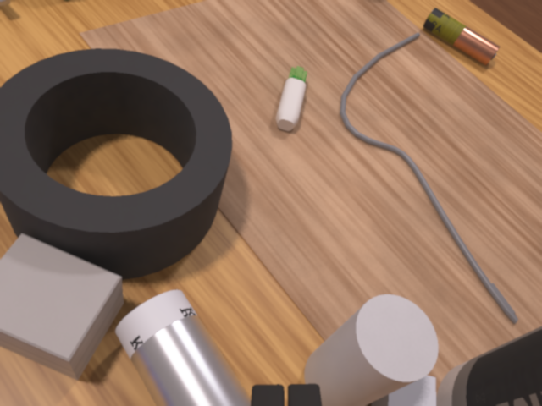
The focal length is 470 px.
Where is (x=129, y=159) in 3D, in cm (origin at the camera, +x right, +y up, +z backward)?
(-8.2, 2.5, -27.0)

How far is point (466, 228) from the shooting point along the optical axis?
299mm

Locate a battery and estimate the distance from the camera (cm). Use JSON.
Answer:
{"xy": [178, 355], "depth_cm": 18.5}

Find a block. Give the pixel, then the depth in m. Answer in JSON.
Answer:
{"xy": [55, 305], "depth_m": 0.185}

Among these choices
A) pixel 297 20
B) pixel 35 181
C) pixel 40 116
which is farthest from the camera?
pixel 297 20

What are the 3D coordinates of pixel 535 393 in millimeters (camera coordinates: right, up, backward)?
(96, -69, -169)

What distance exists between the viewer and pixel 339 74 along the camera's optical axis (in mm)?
355

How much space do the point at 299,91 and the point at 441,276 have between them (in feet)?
0.49

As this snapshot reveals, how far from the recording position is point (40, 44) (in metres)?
0.30

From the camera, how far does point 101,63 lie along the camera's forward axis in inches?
9.41

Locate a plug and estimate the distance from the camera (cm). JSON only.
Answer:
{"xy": [291, 99], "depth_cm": 30.8}

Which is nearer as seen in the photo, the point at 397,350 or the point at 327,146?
the point at 397,350

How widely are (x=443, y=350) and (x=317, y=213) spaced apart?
101 mm

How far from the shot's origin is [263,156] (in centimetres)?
29.3

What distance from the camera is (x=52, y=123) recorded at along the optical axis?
23.9cm

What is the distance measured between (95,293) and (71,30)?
0.680 feet

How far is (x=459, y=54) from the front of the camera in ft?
1.34

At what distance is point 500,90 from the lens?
1.292 feet

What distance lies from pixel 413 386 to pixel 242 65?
23.6 cm

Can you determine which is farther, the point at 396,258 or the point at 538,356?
the point at 396,258

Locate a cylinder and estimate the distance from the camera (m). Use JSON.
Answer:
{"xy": [373, 353], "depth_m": 0.167}
